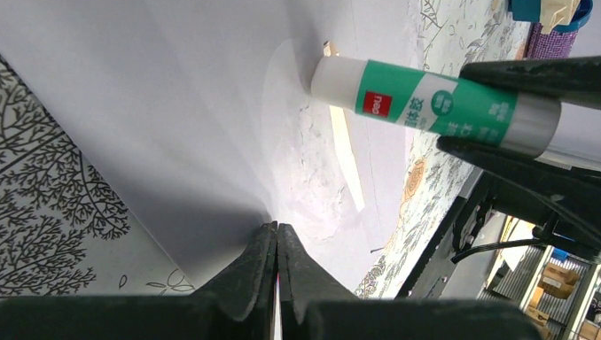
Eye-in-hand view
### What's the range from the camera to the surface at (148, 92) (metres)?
0.094 metres, roughly.

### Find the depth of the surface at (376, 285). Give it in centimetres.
Approximately 28.4 centimetres.

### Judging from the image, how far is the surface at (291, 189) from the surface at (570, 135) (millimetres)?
It's about 740 millimetres.

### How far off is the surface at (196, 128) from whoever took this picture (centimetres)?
About 10.9 centimetres from the camera.

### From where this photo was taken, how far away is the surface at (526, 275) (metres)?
Its depth is about 3.816 metres.

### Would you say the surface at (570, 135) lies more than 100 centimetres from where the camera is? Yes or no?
no

